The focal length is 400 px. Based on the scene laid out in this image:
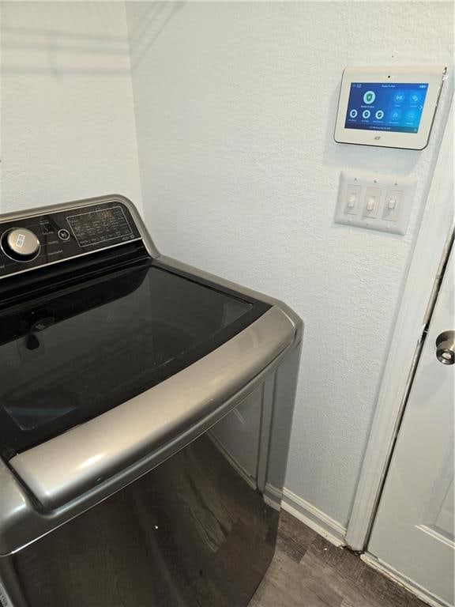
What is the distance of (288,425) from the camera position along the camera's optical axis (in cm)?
109

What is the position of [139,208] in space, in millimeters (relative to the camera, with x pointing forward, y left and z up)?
(1447, 316, 342)

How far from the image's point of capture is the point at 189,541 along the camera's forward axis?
31.9 inches

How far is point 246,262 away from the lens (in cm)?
121

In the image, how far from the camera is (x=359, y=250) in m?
0.97

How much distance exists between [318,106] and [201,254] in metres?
0.58

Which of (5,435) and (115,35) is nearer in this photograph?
(5,435)

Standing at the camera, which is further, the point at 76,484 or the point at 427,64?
the point at 427,64

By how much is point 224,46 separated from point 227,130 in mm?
192

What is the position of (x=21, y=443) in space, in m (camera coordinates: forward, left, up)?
(0.56, 0.28, -0.19)

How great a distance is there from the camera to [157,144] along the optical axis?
1.28 metres

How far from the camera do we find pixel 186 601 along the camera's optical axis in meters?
0.88

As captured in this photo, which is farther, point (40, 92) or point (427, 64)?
point (40, 92)

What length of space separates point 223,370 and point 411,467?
744 mm

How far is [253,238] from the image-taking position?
1.16m

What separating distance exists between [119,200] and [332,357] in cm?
75

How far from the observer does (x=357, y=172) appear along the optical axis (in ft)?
2.98

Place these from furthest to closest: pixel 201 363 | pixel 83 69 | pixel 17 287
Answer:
pixel 83 69
pixel 17 287
pixel 201 363

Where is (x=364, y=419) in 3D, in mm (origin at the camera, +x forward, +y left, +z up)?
(1156, -393, -332)

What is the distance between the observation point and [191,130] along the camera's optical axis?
1165mm

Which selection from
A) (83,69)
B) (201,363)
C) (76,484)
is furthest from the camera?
(83,69)

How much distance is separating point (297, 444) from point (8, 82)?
1344 millimetres

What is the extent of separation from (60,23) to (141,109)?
30 centimetres
